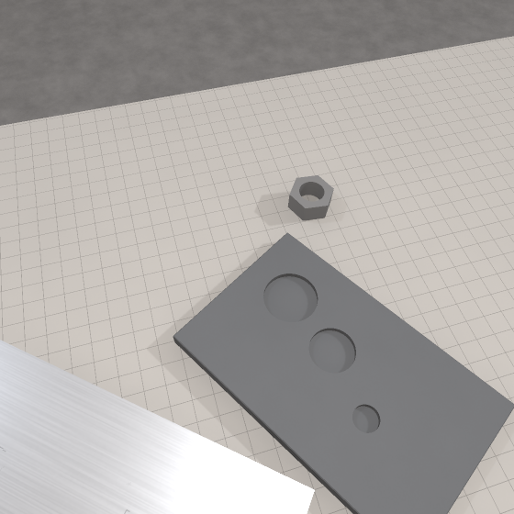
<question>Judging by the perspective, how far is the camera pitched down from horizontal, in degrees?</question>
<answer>58</answer>
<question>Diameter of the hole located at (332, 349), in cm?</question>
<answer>2.5</answer>
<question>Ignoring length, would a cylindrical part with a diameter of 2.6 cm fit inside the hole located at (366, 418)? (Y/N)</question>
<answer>N.</answer>
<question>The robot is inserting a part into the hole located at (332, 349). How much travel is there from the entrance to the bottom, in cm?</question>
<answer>0.3</answer>
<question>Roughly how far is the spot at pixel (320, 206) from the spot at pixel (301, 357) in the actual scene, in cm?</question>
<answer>10.0</answer>
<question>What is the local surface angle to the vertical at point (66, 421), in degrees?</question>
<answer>90</answer>
